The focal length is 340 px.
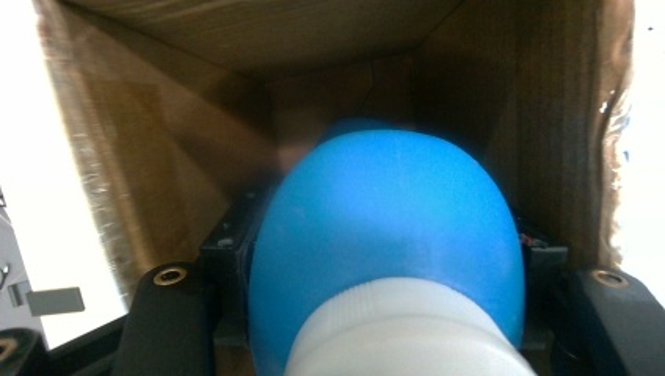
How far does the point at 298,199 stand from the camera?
0.237 feet

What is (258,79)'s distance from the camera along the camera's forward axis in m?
0.233

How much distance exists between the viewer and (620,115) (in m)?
0.086

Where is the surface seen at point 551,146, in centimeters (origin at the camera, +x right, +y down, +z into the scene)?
(7.0, -1.4, 10.9)

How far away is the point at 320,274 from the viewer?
66 millimetres

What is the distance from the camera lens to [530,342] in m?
0.077

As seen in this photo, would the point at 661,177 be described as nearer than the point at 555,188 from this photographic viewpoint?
No

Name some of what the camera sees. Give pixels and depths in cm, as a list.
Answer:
- blue bottle [385,227]: 6.6 cm
- white cap [392,329]: 5.0 cm

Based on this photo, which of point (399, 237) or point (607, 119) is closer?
point (399, 237)

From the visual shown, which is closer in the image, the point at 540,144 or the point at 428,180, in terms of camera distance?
the point at 428,180

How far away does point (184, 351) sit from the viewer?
0.173ft

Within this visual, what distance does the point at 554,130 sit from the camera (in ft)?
0.348

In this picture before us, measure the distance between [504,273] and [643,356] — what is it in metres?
0.024

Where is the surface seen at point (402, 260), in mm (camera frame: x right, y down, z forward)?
(13, 14, 65)

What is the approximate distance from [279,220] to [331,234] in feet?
0.042

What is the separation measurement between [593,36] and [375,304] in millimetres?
89

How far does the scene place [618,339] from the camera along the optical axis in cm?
5.4
